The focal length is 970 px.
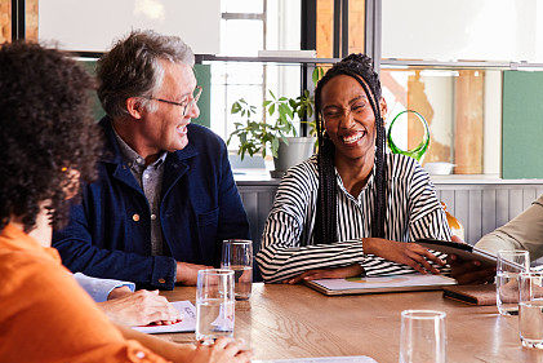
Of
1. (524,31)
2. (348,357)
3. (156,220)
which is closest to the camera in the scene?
(348,357)

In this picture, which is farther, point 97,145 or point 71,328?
point 97,145

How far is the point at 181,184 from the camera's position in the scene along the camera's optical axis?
9.23 ft

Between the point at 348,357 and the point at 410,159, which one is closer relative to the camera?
the point at 348,357

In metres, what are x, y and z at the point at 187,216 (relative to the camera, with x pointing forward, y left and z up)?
(2.79, 0.24, -0.10)

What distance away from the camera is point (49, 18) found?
3903 mm

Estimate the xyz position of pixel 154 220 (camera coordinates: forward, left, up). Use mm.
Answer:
(2777, 330, -108)

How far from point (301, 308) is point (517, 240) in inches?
43.2

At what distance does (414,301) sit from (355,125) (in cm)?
79

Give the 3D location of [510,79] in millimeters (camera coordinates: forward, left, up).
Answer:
(4506, -1122, 478)

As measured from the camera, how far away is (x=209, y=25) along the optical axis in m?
4.08

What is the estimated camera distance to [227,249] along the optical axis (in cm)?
220

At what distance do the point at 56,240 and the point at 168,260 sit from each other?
33cm

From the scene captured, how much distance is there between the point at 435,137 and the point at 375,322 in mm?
5060

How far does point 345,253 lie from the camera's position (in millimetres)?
2488

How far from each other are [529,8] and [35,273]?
3.80 meters

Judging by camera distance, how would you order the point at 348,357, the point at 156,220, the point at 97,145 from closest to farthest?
the point at 97,145 < the point at 348,357 < the point at 156,220

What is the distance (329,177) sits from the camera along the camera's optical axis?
2.90m

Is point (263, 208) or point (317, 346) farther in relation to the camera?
point (263, 208)

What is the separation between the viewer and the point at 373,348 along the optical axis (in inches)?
68.3

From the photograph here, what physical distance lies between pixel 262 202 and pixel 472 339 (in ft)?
7.74

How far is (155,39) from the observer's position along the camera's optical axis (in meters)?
2.87

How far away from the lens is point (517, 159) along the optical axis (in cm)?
454
